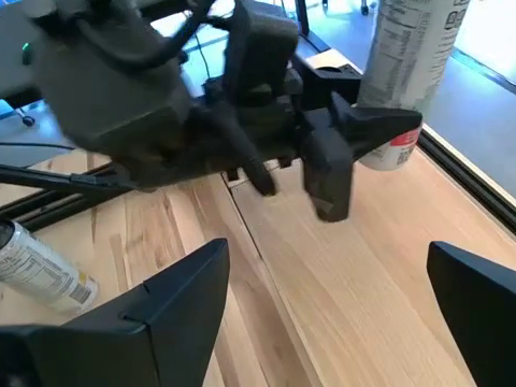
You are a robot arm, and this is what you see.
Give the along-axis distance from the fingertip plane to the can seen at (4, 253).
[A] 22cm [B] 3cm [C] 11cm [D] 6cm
A
